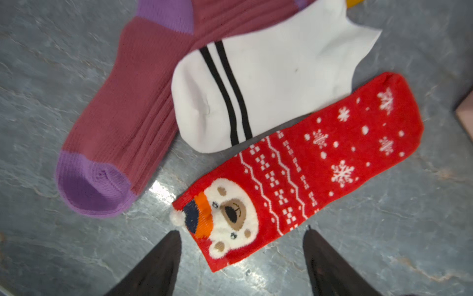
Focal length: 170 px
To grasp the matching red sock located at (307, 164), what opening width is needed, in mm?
82mm wide.
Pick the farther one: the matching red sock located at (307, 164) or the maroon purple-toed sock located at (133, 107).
The matching red sock, by depth.
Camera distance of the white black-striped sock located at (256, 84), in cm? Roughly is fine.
15cm.
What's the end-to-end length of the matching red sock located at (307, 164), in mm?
Maybe 246mm.
